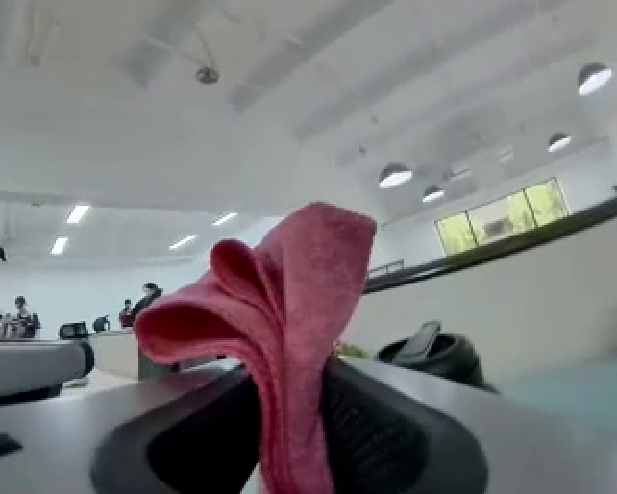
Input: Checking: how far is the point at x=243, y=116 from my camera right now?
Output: 3.85 metres
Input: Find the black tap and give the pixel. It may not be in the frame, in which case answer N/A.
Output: N/A
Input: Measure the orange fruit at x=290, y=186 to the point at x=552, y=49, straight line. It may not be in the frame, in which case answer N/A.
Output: N/A
